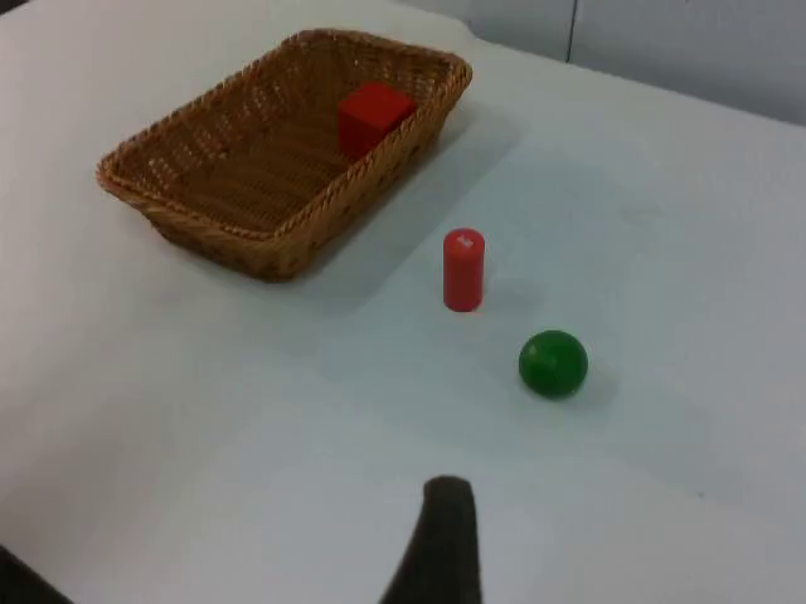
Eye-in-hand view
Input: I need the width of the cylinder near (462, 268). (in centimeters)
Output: 2.8
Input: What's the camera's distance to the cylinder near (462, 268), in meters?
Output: 0.528
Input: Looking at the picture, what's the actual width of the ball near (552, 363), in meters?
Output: 0.043
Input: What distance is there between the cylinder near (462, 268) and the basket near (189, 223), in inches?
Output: 7.7
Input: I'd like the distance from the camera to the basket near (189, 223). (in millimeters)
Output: 547
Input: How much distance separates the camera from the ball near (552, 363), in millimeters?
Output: 483
